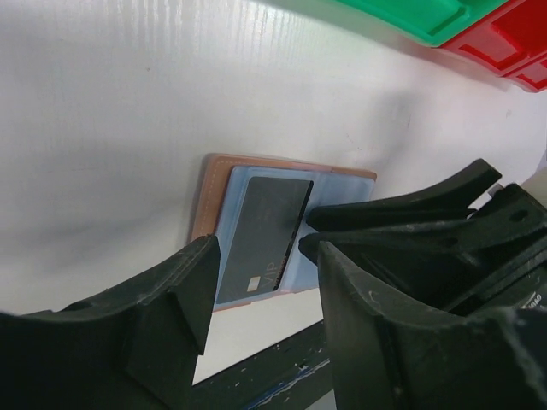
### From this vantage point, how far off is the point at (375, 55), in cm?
Maybe 22.1cm.

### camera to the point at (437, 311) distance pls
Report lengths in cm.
7.3cm from the camera.

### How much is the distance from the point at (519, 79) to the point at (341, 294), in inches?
12.7in

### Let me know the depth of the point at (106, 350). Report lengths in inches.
About 2.3in.

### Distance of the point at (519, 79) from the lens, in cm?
29.9cm from the camera.

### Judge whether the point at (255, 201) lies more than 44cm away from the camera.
no

